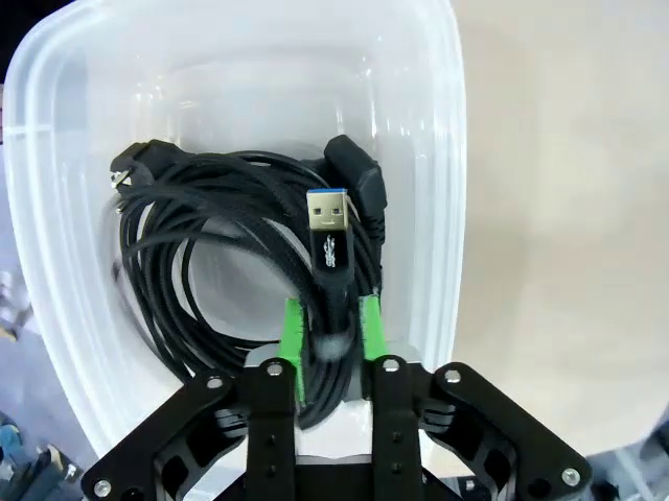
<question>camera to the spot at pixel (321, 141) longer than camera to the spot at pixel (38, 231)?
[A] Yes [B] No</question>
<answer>A</answer>
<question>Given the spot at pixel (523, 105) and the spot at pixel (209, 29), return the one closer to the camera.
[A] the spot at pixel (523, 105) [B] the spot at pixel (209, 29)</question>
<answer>B</answer>
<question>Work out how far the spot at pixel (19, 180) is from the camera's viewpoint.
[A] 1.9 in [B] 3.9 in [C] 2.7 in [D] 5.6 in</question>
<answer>D</answer>
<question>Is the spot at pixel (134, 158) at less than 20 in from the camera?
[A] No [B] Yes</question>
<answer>B</answer>
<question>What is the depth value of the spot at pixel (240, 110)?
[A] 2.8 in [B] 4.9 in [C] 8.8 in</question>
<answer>C</answer>
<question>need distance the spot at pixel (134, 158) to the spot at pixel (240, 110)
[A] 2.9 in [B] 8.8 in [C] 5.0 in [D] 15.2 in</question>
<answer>A</answer>
